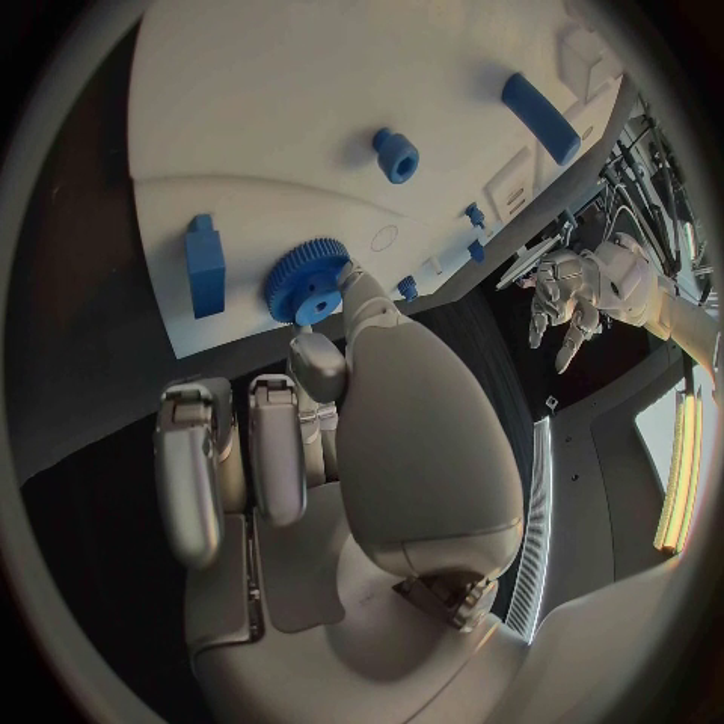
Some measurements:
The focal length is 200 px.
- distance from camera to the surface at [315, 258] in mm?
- 102 mm
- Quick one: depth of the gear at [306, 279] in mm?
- 110 mm
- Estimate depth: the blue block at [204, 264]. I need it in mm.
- 50 mm
